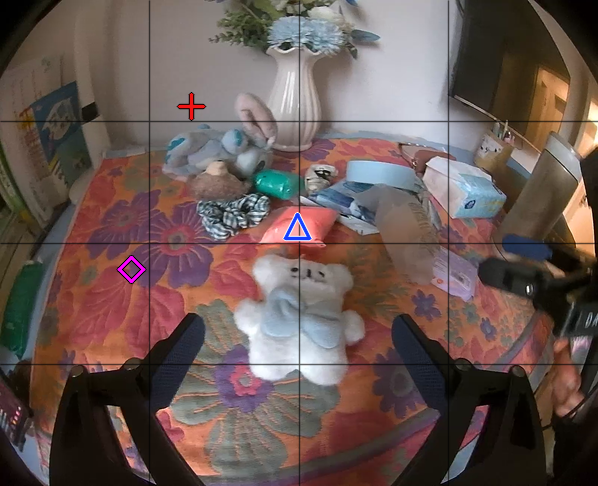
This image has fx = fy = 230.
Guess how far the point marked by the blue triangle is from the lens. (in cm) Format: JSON {"estimate_cm": 19.2}
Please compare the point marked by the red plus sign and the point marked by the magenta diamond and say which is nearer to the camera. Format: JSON {"estimate": "point marked by the magenta diamond"}
